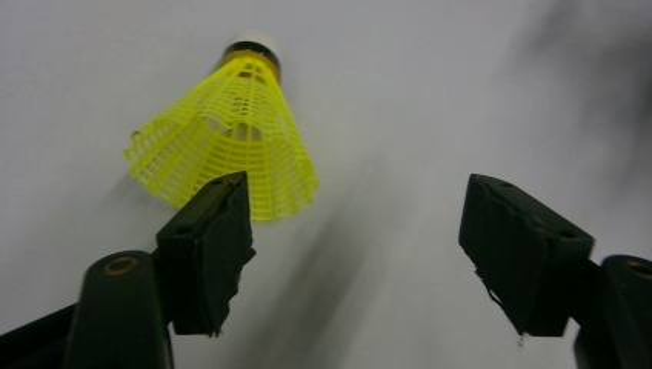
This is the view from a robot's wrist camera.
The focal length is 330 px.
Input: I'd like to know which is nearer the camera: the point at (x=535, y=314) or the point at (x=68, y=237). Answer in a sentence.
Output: Of the point at (x=535, y=314) and the point at (x=68, y=237), the shallower in depth is the point at (x=535, y=314).
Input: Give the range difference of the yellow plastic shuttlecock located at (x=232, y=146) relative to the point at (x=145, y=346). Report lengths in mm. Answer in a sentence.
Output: The yellow plastic shuttlecock located at (x=232, y=146) is more remote from the camera than the point at (x=145, y=346) by 102 mm.
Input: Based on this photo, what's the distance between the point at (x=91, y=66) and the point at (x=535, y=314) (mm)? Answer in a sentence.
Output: The point at (x=535, y=314) lies at a distance from the point at (x=91, y=66) of about 190 mm.
